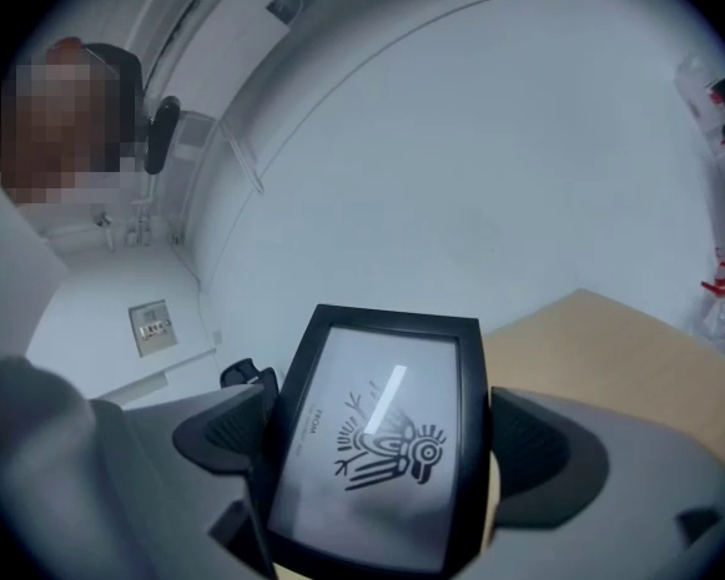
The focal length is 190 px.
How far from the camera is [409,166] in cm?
56.9

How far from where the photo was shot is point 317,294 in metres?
0.88

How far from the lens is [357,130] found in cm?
62.4

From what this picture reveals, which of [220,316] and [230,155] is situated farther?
[220,316]

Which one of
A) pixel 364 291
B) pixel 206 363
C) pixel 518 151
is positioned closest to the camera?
pixel 518 151

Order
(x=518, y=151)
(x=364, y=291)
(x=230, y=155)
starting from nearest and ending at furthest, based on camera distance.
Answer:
(x=518, y=151)
(x=364, y=291)
(x=230, y=155)

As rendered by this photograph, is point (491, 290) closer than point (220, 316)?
Yes

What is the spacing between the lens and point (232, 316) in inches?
53.41

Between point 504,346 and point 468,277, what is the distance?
0.786ft

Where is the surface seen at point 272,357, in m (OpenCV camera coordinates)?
(-0.616, 0.455, 1.179)

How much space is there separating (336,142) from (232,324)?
4.919 feet

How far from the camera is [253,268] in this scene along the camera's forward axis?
3.602 feet

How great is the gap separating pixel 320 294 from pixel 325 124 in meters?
0.79

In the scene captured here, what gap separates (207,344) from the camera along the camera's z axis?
61.72 inches

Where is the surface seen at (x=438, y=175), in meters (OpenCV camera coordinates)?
(0.243, -0.376, 0.532)

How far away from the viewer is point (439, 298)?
61.0 cm

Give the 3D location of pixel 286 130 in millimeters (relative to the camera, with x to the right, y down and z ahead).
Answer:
(-409, -842, 791)

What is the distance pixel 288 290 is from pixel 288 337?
0.944 ft

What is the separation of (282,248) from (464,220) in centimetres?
84.2

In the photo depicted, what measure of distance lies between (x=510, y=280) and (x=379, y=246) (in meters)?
0.46

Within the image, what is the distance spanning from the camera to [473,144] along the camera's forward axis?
1.491 feet

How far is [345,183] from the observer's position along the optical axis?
2.294 feet

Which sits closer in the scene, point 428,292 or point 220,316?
point 428,292
